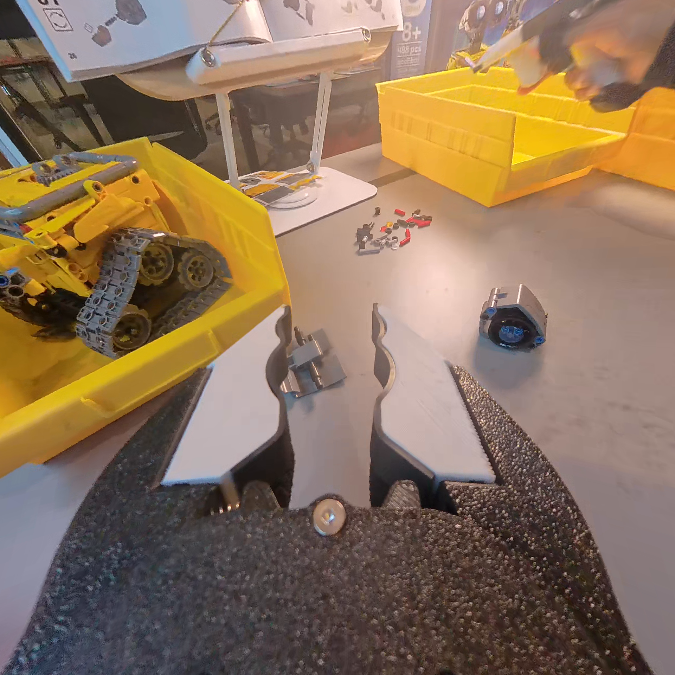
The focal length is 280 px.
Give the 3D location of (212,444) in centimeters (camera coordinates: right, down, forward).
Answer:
(-3.1, 2.6, 6.9)

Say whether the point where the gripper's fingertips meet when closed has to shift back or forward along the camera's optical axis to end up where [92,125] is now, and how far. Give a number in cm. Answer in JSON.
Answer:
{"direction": "forward", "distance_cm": 135.7}

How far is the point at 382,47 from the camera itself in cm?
35.5

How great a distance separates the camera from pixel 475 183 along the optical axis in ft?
1.219

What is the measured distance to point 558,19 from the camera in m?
0.287

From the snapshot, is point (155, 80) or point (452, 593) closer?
point (452, 593)

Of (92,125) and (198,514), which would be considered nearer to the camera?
(198,514)

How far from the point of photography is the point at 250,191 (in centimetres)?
43.8

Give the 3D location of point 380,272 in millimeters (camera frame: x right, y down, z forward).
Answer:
(46, -68, 299)

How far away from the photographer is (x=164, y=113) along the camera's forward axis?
1676 millimetres

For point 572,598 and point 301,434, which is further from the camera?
point 301,434

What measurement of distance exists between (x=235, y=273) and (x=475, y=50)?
592mm

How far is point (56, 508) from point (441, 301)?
313 mm

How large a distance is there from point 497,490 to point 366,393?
5.78 inches

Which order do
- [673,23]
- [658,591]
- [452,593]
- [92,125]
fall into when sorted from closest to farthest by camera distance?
[452,593]
[658,591]
[673,23]
[92,125]

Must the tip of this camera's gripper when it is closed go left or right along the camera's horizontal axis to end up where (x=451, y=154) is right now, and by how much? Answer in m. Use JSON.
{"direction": "right", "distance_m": 0.156}

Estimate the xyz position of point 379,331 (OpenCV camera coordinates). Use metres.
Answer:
(0.018, -0.003, 0.121)

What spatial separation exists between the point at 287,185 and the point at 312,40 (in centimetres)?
17.5

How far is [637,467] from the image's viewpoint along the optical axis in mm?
162

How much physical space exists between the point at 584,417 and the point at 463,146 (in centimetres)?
34.6

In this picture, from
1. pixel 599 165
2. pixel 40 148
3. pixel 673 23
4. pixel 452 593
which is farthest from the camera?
pixel 40 148

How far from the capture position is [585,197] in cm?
37.1

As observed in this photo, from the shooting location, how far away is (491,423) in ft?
0.247

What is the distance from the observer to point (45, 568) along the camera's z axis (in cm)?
15.0

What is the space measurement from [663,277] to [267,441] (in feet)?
1.259

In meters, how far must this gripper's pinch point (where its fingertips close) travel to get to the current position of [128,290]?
0.161

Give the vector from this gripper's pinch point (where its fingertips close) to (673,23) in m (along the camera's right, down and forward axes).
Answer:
(0.281, -0.249, 0.085)
